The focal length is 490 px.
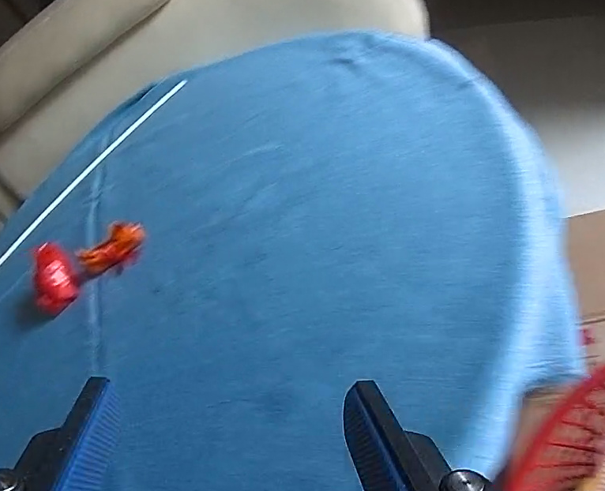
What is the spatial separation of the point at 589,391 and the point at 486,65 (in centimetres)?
154.2

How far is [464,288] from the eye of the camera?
28.9 centimetres

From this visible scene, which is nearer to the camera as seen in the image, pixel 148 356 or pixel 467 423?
pixel 467 423

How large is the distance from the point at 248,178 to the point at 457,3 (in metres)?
1.933

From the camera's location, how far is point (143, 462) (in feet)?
0.994

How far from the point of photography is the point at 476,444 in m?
0.224

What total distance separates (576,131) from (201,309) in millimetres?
1199

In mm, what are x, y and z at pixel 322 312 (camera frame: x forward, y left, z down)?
(330, -14, 45)

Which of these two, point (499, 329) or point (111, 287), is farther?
point (111, 287)

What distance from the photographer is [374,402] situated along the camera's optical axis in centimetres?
10.9

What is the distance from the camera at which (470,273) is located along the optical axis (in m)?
0.294

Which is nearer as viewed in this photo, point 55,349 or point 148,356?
point 148,356

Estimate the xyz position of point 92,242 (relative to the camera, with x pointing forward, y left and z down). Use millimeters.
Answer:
(561, 259, -4)

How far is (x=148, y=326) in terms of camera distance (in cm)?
40.2

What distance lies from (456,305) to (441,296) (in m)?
0.013

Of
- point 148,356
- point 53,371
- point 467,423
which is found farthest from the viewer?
point 53,371

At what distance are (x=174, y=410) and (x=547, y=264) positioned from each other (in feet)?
0.911

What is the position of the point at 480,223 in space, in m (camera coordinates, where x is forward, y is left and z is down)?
(0.316, -0.122, -0.016)

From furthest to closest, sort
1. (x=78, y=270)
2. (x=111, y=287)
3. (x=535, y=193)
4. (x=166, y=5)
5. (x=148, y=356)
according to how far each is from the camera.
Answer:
(x=166, y=5)
(x=78, y=270)
(x=111, y=287)
(x=148, y=356)
(x=535, y=193)

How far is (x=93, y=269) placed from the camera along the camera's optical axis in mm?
491

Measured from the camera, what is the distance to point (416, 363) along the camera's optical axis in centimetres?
27.1

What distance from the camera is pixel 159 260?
1.520 feet

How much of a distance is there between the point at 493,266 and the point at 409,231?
0.237 feet
